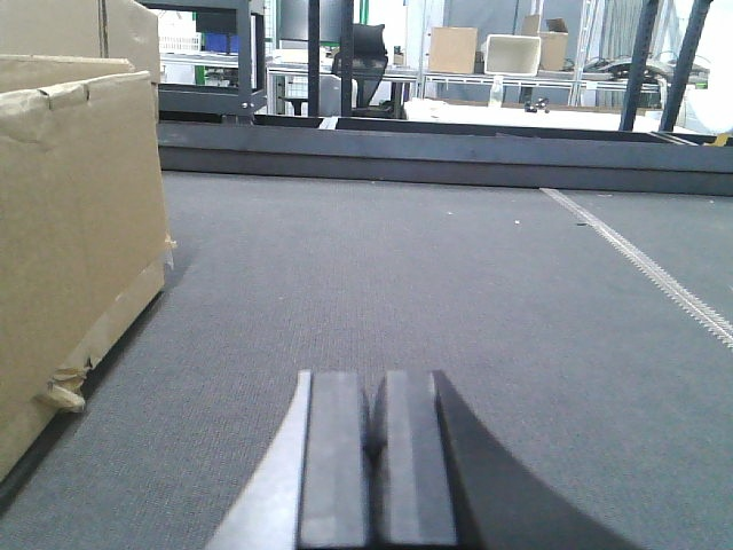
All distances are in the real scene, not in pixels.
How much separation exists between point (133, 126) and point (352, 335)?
0.765 ft

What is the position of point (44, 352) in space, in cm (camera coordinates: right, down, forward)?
(-18.0, 5.5, 31.9)

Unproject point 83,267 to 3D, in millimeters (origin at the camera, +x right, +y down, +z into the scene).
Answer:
(-178, 8, 360)

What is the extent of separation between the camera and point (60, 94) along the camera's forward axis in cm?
32.8

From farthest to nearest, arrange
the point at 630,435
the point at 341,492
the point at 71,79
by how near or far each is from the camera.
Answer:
the point at 71,79
the point at 630,435
the point at 341,492

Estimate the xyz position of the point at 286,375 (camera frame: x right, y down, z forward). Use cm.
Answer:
(-5.8, 8.7, 40.8)

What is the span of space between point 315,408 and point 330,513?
0.93 inches

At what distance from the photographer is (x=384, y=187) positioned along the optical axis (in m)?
0.89

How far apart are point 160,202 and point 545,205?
559 millimetres

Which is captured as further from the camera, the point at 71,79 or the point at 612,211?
the point at 612,211

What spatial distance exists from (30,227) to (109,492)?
0.14m

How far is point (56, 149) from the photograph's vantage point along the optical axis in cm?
32.4

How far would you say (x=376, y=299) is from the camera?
0.53m

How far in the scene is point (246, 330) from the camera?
464 mm

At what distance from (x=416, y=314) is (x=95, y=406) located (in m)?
0.26

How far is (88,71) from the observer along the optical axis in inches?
18.60

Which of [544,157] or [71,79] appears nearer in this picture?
[71,79]

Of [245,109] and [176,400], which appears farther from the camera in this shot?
[245,109]

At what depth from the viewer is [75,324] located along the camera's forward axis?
1.158ft

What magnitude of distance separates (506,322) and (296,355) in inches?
7.43

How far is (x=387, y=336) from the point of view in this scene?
46.6 cm

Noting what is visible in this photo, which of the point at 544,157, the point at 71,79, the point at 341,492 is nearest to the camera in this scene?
the point at 341,492

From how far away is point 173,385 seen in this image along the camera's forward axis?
391 mm
